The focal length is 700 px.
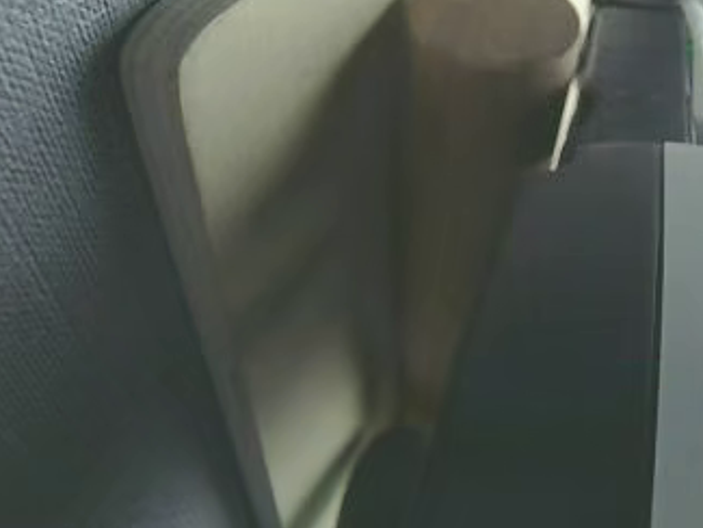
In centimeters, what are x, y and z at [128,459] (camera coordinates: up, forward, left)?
(-2.6, 10.7, 2.9)

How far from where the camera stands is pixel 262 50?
0.266ft

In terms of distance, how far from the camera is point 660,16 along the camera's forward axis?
93 mm

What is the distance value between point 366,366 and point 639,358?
0.106 m

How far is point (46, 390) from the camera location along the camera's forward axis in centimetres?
8.6

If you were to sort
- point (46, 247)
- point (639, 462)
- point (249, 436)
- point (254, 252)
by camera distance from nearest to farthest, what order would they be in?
1. point (639, 462)
2. point (46, 247)
3. point (254, 252)
4. point (249, 436)

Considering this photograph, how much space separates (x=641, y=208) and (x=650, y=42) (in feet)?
0.120

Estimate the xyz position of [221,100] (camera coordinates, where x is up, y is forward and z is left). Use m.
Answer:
(0.017, 0.078, 0.013)

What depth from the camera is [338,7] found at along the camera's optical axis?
91mm

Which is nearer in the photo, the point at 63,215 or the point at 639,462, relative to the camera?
the point at 639,462

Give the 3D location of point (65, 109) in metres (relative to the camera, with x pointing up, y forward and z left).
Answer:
(0.014, 0.071, 0.025)

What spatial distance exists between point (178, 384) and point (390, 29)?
0.196ft

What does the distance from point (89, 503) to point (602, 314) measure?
7.3cm

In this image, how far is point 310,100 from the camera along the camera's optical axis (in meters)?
0.095

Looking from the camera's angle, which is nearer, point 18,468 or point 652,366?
point 652,366

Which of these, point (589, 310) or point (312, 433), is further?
point (312, 433)

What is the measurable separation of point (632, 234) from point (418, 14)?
0.162 ft

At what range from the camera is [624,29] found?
0.304 feet

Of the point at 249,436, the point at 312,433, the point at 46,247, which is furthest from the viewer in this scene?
the point at 312,433

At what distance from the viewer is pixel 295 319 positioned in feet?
0.390

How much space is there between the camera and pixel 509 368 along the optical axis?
60 mm

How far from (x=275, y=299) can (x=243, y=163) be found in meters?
0.028

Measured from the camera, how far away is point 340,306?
0.437 feet
